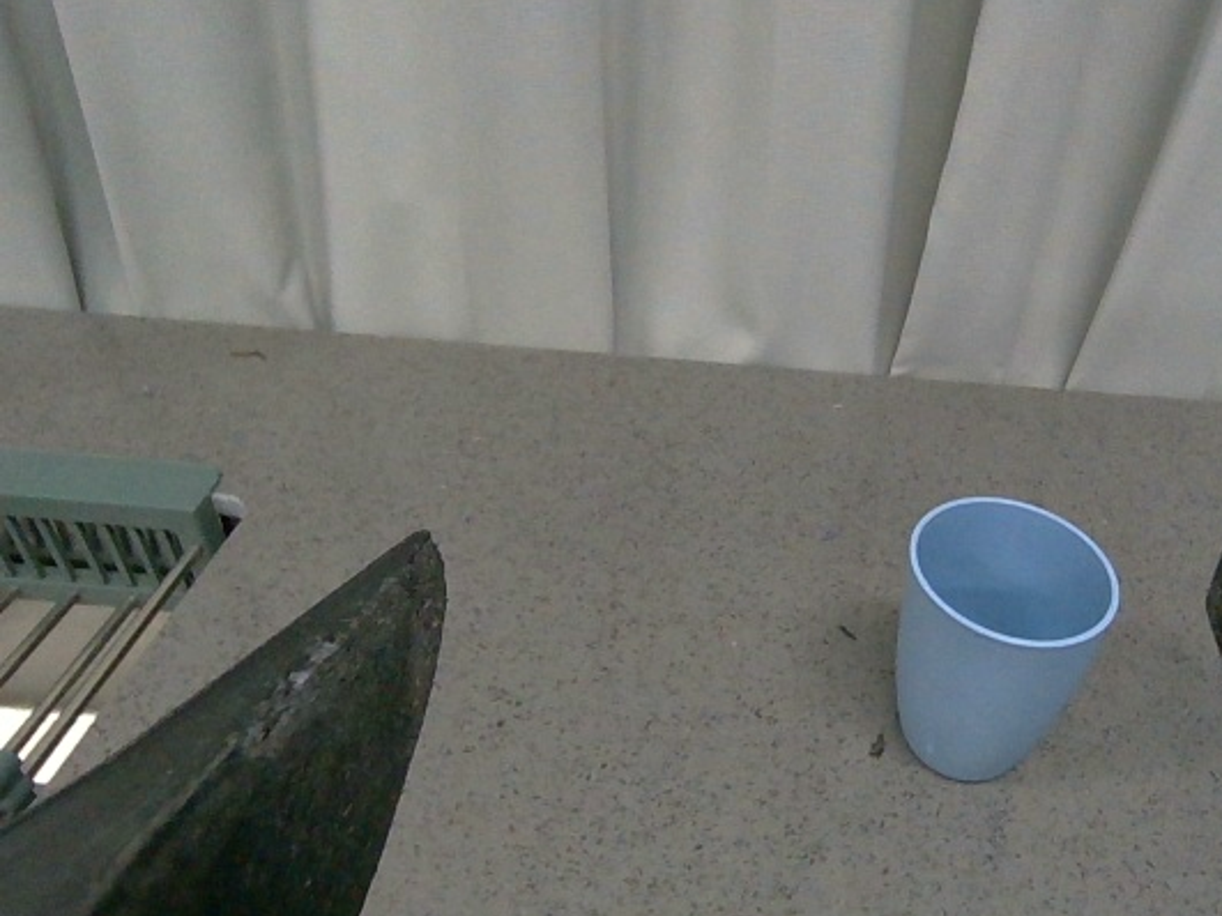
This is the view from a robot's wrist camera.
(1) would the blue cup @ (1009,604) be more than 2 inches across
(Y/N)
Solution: Y
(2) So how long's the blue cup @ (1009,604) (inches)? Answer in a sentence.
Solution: From one end to the other, the blue cup @ (1009,604) is roughly 4.5 inches.
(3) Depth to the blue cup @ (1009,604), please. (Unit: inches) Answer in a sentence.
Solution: Seen from the camera, the blue cup @ (1009,604) lies at a depth of 15.8 inches.
